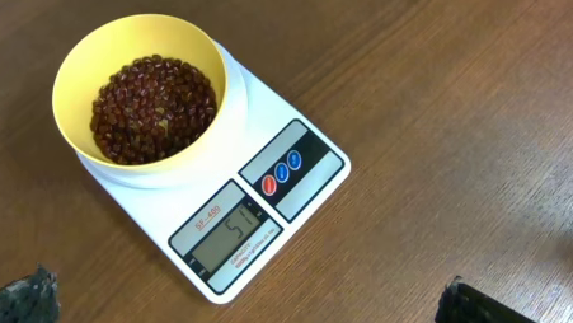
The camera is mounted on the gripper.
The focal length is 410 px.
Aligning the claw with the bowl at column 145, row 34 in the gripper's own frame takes 8.3cm left and 1.7cm up.
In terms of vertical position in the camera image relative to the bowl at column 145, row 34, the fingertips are further down.
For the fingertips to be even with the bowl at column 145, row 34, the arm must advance 25.4cm.
